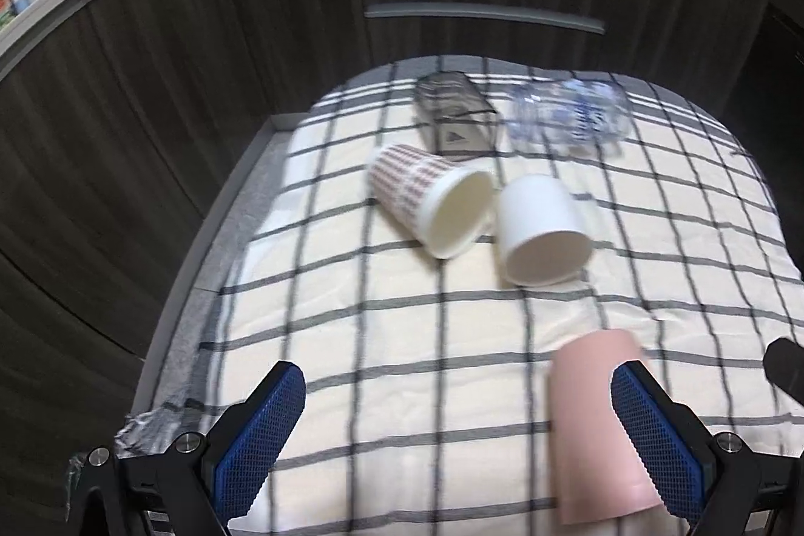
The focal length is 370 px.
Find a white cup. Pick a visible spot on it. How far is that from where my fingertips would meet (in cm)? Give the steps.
Where the fingertips would meet: pixel (457, 357), depth: about 13.1 cm
White cup: pixel (541, 237), depth: about 23.5 cm
Forward = object depth - fingertip depth = 23.5 - 13.1 = 10.4 cm
Right of the fingertips: about 5.4 cm
Down from the fingertips: about -4.9 cm
Distance = sqrt(forward^2 + right^2 + down^2) = sqrt(10.4^2 + 5.4^2 + (-4.9)^2) = 12.7 cm
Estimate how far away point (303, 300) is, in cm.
27.3
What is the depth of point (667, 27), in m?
0.684
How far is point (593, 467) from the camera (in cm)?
16.4
